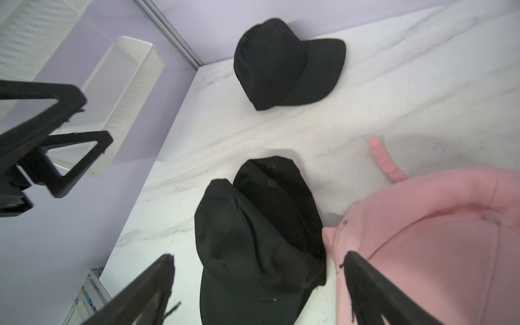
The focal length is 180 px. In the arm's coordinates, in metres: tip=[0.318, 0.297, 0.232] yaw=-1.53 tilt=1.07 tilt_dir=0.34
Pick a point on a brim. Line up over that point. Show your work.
Brim: pixel (315, 85)
Going straight down, the gripper lands at: (324, 269)
Error right in the image ≈ 0.033 m (as if seen from straight overhead; perspective puts the point's pixel left of the landing spot)
Error up in the image ≈ 0.322 m
Image right, in the arm's axes = (cos(yaw), sin(yaw)) = (cos(-1.53), sin(-1.53)) = (0.041, -0.999)
Image up, in the arm's axes = (-sin(yaw), cos(yaw)) = (0.999, 0.041)
Move = error right × image right + error up × image up = 0.033 × (0.041, -0.999) + 0.322 × (0.999, 0.041) = (0.323, -0.020) m
Target = tip + move = (0.318, 0.297) + (0.323, -0.020) = (0.641, 0.277) m
Length of the move = √(0.323² + (-0.020)²) = 0.324 m
Lined up already (within 0.02 m)? 0.324 ≥ 0.02, so no
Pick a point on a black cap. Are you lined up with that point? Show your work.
Black cap: pixel (288, 70)
Going straight down, the gripper lands at: (324, 269)
Error right in the image ≈ -0.011 m
Error up in the image ≈ 0.352 m
Image right, in the arm's axes = (cos(yaw), sin(yaw)) = (cos(-1.53), sin(-1.53)) = (0.041, -0.999)
Image up, in the arm's axes = (-sin(yaw), cos(yaw)) = (0.999, 0.041)
Move = error right × image right + error up × image up = -0.011 × (0.041, -0.999) + 0.352 × (0.999, 0.041) = (0.351, 0.025) m
Target = tip + move = (0.318, 0.297) + (0.351, 0.025) = (0.669, 0.322) m
Length of the move = √(0.351² + 0.025²) = 0.352 m
Lined up (within 0.02 m)? 0.352 ≥ 0.02, so no
